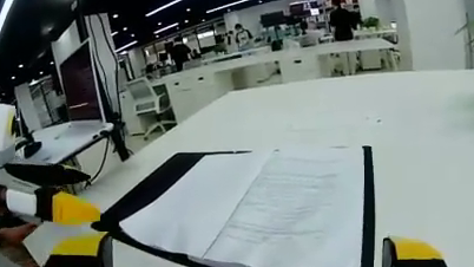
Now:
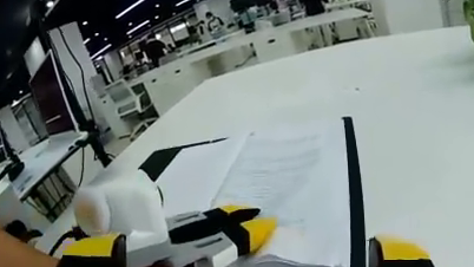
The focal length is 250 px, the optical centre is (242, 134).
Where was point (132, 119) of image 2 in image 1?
[148, 119]
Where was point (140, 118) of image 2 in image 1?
[157, 119]
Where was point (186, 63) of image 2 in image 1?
[210, 71]
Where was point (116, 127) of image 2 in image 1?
[131, 123]
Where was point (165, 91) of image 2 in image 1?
[186, 96]
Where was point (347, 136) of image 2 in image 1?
[365, 163]
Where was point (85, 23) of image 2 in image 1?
[115, 16]
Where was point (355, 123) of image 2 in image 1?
[374, 152]
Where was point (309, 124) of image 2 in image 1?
[330, 148]
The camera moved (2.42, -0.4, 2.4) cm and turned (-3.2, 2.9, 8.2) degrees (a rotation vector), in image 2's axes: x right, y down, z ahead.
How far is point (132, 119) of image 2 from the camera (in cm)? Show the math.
Match in image 1: (148, 119)
Lens distortion: too large to triangulate
Depth by eye ≈ 336.8 cm
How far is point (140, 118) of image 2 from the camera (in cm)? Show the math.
Match in image 1: (157, 119)
Lens distortion: too large to triangulate
Depth by eye ≈ 336.3 cm
